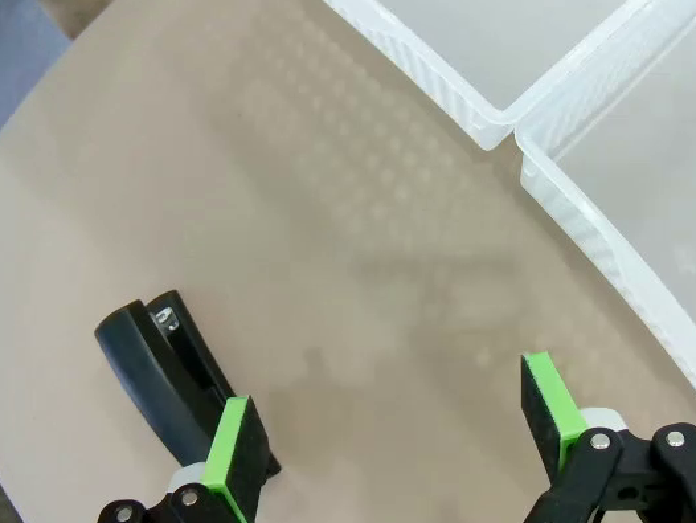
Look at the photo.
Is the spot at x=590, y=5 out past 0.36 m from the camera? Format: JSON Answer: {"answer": false}
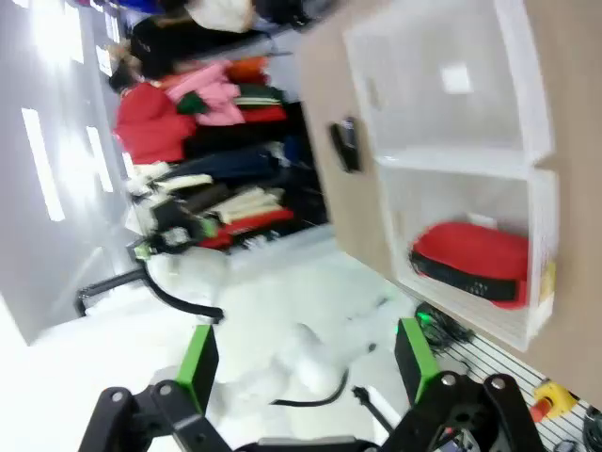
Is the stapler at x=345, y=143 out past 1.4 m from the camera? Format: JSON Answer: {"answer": false}
